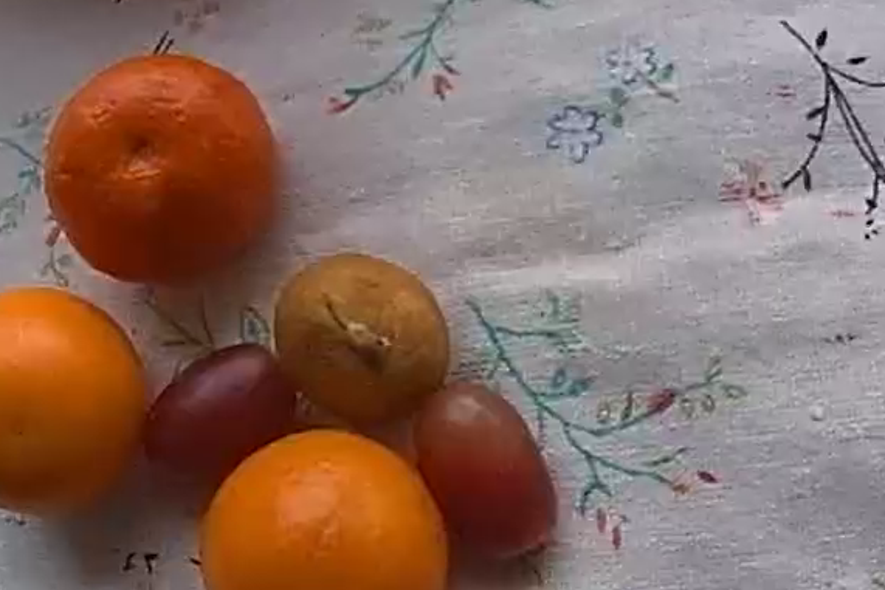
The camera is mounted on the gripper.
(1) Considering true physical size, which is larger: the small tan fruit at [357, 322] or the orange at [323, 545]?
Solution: The orange.
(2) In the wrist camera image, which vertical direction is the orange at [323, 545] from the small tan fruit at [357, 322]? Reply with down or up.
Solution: Down.
